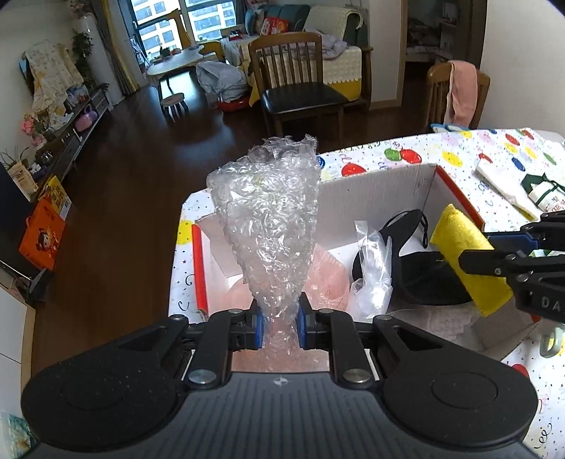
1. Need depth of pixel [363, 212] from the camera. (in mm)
297 millimetres.
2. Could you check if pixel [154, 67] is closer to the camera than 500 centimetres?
Yes.
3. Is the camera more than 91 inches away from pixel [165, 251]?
No.
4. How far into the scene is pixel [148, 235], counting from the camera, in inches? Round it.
56 inches.
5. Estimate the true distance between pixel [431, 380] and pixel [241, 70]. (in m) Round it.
2.51 metres.
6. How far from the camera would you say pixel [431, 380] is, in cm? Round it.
5 centimetres.
